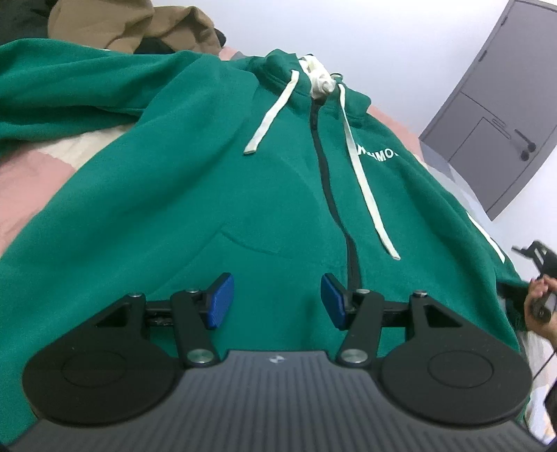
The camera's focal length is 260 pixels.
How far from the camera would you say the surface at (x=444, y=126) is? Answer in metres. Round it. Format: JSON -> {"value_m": 1.54}
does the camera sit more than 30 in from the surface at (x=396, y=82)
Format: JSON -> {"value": true}
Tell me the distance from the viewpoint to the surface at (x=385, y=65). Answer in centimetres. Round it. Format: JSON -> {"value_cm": 142}
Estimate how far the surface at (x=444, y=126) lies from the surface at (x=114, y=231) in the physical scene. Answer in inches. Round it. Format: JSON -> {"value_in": 80}
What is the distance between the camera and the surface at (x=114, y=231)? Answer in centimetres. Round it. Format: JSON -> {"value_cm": 15}
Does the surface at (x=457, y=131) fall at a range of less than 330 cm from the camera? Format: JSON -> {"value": true}
